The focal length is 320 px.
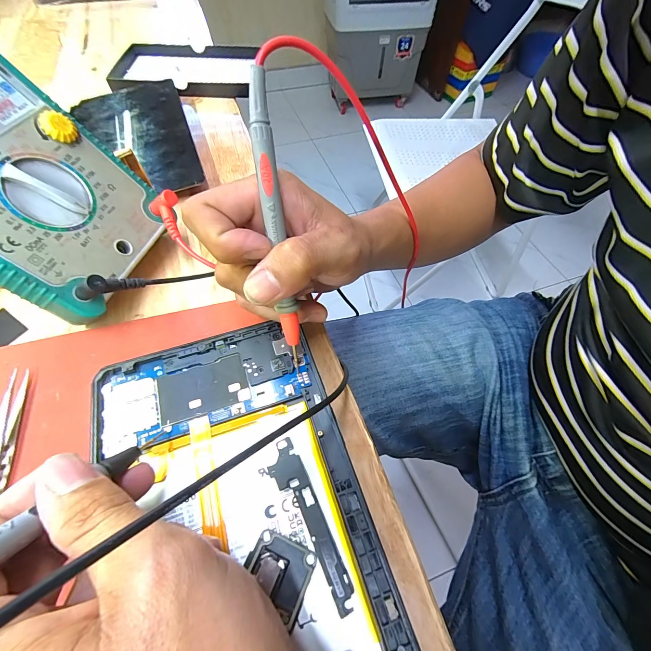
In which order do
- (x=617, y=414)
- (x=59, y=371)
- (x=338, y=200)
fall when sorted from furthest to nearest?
(x=338, y=200) → (x=617, y=414) → (x=59, y=371)

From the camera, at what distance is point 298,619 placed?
0.437 feet

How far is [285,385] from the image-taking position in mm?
187

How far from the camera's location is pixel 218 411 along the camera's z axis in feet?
0.581

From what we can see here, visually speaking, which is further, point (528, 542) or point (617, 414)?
point (528, 542)

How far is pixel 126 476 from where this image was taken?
13.9cm

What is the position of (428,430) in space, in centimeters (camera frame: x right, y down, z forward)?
(10.3, 10.4, 31.7)

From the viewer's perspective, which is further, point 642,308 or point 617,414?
point 617,414

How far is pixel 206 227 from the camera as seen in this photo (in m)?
0.145

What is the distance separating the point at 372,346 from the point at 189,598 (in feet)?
0.742

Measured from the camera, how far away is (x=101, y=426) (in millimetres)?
171

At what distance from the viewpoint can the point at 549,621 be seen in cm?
25.9

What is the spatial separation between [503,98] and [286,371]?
2.485 meters

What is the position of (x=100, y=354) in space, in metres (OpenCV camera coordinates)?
(-0.140, 0.018, 0.198)

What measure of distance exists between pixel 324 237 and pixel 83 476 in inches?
5.42

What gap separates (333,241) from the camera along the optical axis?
0.159 metres

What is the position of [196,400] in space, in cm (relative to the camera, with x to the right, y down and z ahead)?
(-7.2, 4.2, 17.9)

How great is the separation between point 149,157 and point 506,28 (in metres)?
2.216

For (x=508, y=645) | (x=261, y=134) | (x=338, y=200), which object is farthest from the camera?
(x=338, y=200)

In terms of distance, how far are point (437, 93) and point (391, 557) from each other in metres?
2.473

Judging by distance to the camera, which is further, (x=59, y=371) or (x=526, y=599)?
(x=526, y=599)

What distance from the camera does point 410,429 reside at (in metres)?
0.311

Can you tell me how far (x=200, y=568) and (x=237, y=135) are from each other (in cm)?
38.2
